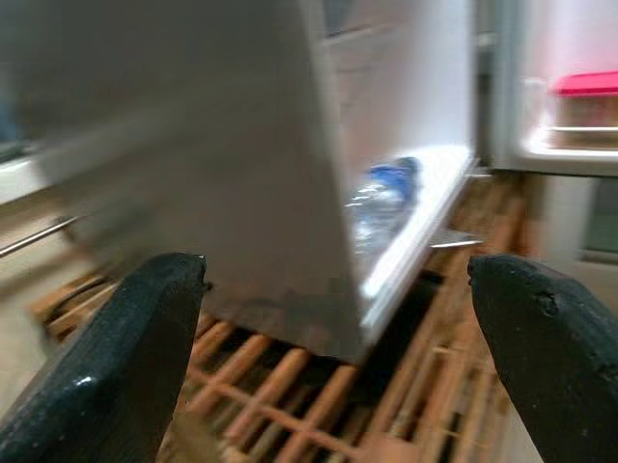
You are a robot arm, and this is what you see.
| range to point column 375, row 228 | 40.5 centimetres |
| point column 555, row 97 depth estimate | 44.1 centimetres |
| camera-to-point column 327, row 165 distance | 21.9 centimetres |
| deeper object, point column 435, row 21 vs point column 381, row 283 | point column 435, row 21 |
